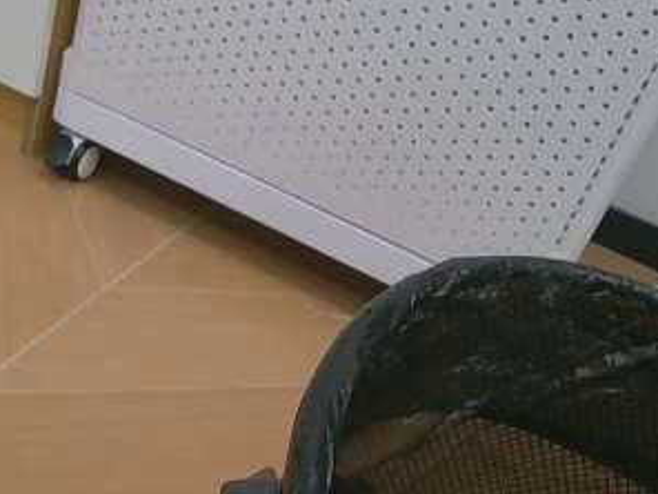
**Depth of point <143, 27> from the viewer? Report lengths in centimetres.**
86.7 centimetres

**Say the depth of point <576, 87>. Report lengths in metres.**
0.755 metres

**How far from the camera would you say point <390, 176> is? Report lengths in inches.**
33.0 inches

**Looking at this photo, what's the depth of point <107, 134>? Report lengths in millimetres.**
927 millimetres

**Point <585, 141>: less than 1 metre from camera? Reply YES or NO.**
YES

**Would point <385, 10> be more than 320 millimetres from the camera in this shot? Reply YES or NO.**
YES

